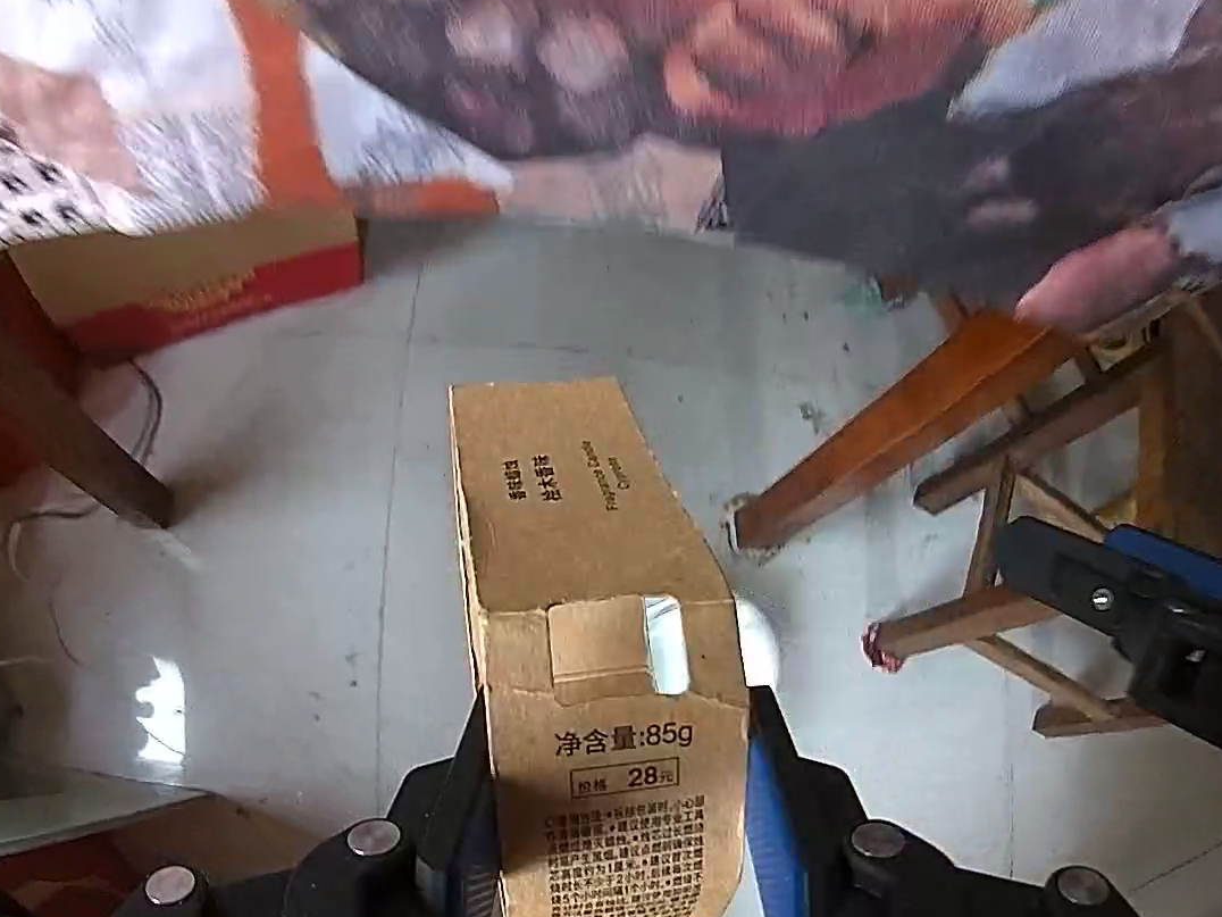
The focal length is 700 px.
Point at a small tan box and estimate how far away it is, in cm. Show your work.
Pixel: (617, 776)
Endpoints: (473, 673), (737, 640)
Size in the image = √((737 − 473)² + (673 − 640)²) = 266 px
Actual size ≈ 4.0 cm
Depth = focal length × actual size / size in the image = 700 × 4.0 / 266 = 10.5 cm
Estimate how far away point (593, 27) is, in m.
0.149
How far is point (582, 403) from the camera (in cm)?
14.9
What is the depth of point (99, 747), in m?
0.561
